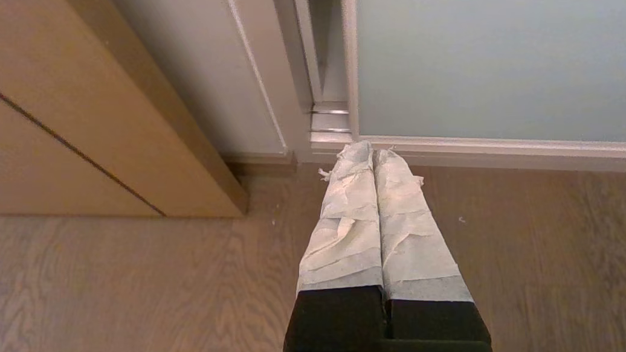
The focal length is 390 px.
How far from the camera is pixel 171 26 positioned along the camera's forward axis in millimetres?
476

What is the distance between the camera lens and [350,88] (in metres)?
0.608

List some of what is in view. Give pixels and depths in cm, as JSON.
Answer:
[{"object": "brown wood floor", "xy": [127, 288], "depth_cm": 74.5}, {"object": "wooden side panel", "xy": [66, 102], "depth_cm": 43.1}, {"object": "door", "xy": [538, 47], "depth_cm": 49.2}]

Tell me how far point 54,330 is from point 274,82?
0.600m

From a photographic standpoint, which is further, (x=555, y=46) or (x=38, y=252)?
(x=38, y=252)

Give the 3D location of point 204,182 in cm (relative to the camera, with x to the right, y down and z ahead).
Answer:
(-16.3, 0.9, 60.7)

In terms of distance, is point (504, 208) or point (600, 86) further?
point (504, 208)

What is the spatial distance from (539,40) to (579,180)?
0.393m

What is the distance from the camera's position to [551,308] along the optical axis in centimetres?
64.7

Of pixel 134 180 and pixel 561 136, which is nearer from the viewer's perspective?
pixel 134 180

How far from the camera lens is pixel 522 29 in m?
0.468

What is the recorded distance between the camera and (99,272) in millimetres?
765

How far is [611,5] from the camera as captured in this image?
0.423 meters

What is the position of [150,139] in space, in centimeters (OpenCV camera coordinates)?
(-19.9, -4.5, 49.4)

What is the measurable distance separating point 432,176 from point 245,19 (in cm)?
47.7

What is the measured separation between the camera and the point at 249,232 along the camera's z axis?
76.5 cm

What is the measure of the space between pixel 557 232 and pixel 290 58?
22.43 inches

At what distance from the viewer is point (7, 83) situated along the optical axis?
40.8cm
